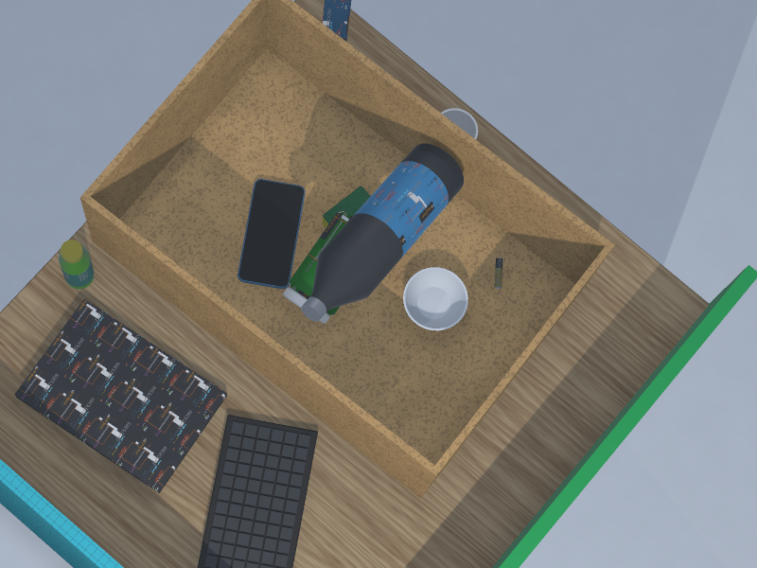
Let me know the depth of pixel [499, 315]. (in feet)
9.0 ft
please estimate depth for pixel [381, 458]
(in feet)
8.6 ft
So how far away from us is the bottle at [383, 229] in this picture in feet?
8.4 ft
Range to the phone at [271, 234] in feet?
9.0 ft
what is distance of pixel [713, 171] to the camera
(in feet)
12.5 ft
what depth is the battery at [499, 273] at
(in feet)
9.0 ft
how far between the battery at [499, 273] and the phone at [271, 234]
(in feet)
1.1 ft
